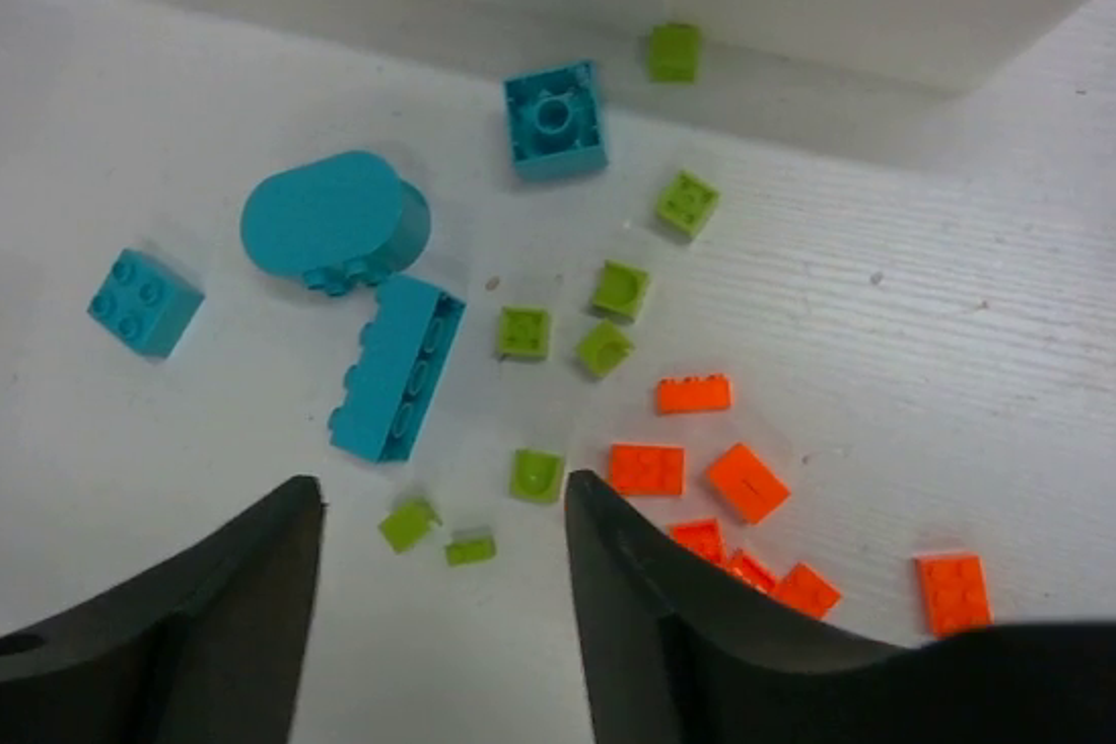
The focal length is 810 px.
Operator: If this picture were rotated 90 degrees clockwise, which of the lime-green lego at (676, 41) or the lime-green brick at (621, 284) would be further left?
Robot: the lime-green brick
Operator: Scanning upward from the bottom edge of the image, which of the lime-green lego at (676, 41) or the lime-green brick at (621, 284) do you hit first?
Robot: the lime-green brick
